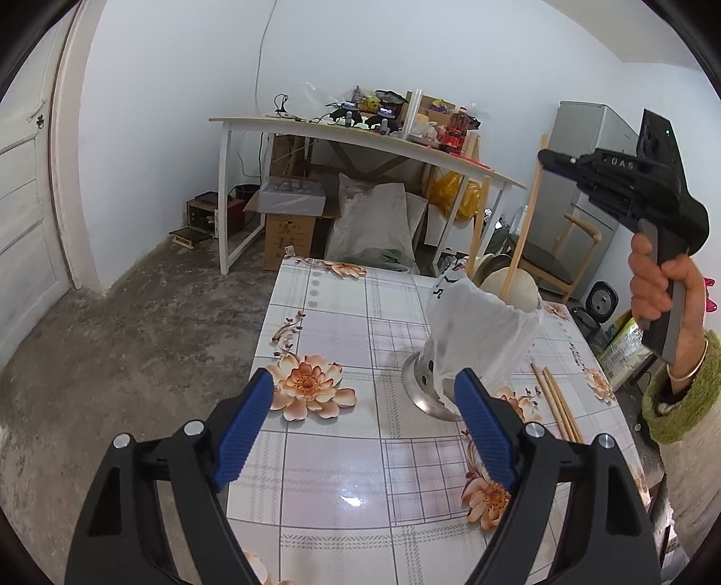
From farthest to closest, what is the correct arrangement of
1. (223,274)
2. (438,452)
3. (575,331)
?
(223,274) → (575,331) → (438,452)

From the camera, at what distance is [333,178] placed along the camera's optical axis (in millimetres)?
1703

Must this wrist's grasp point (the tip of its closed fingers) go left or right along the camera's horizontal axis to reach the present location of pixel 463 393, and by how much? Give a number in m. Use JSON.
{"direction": "right", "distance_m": 0.042}

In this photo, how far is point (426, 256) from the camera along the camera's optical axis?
1.812 m

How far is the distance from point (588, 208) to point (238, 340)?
2.313 m

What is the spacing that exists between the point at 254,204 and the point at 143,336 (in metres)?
0.746

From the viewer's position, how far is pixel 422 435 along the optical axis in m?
0.281

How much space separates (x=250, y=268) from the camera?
1292 millimetres

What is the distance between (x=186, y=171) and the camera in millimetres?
1315

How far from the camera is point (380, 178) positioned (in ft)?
5.755

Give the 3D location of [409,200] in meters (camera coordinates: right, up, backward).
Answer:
(0.277, 0.590, -1.498)

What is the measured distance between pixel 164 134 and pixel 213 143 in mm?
551

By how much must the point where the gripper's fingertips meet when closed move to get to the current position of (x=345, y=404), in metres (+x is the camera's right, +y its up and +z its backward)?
(-0.017, -0.079, -0.167)

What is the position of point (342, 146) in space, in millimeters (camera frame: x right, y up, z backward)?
(-131, 1099, -1713)

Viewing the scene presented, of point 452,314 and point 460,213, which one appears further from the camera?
point 460,213

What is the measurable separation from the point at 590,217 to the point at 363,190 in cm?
168.5

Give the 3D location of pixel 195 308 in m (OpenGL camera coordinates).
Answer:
(-0.678, -0.023, -0.990)

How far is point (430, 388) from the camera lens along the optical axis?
310mm

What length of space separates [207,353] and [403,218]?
3.971ft

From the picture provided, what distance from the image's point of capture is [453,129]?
3.717 feet

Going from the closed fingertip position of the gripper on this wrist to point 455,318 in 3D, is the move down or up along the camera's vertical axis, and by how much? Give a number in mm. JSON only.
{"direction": "up", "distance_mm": 21}

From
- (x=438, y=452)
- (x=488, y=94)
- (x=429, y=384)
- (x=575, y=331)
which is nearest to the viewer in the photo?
(x=438, y=452)

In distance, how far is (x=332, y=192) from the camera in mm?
1530

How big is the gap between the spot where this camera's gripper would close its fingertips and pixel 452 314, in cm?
14.1

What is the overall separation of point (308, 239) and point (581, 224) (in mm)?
1494

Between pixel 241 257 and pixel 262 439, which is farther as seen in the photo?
pixel 241 257
